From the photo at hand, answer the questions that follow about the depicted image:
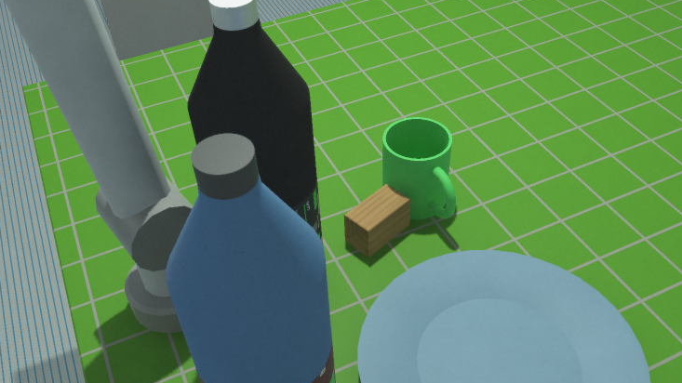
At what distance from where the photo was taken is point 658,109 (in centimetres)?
83.0

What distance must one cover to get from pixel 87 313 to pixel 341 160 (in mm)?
323

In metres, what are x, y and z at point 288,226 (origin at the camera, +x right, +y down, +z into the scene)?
(-0.027, 0.018, 0.343)

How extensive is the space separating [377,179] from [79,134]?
1.199ft

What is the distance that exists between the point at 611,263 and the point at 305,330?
16.10 inches

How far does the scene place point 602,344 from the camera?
0.576 metres

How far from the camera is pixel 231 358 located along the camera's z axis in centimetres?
35.6

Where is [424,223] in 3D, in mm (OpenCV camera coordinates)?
(88, 34, 704)

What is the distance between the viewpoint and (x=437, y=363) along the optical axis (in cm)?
57.6

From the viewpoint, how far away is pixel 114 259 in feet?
2.240

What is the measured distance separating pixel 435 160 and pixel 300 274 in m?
0.340

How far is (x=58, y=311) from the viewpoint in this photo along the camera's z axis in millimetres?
1560

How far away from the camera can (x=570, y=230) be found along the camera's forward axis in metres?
0.689

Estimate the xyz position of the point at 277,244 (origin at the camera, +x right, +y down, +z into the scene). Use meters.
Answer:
(-0.032, 0.026, 0.334)

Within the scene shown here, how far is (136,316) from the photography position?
2.019ft

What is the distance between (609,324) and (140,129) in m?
0.429

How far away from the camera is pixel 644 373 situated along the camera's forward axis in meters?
0.550

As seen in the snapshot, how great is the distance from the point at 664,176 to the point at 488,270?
0.257 m
